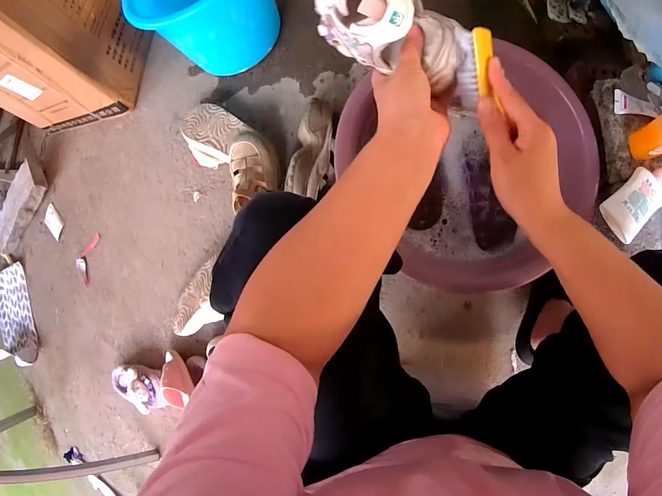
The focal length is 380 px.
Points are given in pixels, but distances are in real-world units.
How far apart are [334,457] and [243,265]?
20.6cm

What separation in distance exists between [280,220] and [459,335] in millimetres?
551

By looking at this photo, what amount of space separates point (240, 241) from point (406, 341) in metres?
0.52

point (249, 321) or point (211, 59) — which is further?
point (211, 59)

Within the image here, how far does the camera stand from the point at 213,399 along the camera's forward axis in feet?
0.71

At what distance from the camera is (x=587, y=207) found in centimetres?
52.5

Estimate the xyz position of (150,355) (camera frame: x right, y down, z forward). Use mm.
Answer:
(-461, 283, 864)

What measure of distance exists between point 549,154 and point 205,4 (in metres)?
0.63

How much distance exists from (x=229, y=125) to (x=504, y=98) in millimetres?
678

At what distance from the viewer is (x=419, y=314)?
742mm

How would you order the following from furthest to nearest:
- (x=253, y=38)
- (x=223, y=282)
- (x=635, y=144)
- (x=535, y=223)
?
1. (x=253, y=38)
2. (x=635, y=144)
3. (x=223, y=282)
4. (x=535, y=223)

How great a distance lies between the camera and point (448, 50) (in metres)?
0.27

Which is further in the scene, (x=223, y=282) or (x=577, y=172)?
(x=577, y=172)

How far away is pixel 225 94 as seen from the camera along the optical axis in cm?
86.0

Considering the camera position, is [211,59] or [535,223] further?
[211,59]

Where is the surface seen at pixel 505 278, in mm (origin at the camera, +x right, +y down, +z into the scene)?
(285, 58, 583)

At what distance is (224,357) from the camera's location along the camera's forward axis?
246 mm

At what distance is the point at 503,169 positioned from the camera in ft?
0.85

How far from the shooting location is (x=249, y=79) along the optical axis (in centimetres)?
84.8

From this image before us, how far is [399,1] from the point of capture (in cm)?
23.7

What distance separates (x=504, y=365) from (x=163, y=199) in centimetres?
86.0

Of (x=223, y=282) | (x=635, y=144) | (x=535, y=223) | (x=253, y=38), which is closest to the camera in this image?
(x=535, y=223)

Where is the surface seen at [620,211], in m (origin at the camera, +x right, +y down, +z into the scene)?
(0.452, -0.041, 0.472)
